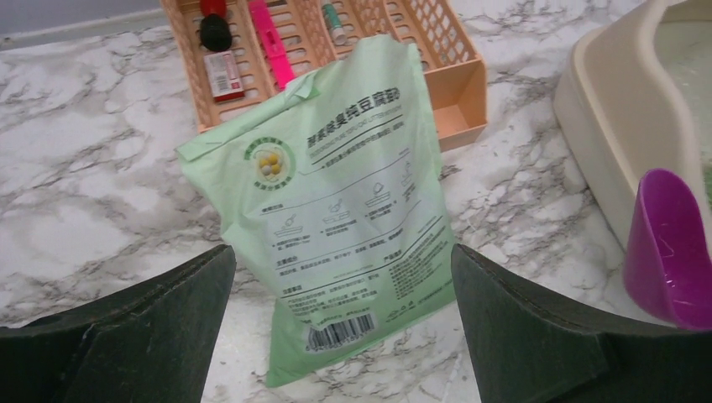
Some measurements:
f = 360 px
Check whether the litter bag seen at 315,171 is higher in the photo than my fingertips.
Yes.
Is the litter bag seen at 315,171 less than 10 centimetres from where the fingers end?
No.
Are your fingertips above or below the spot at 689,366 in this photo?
Above.
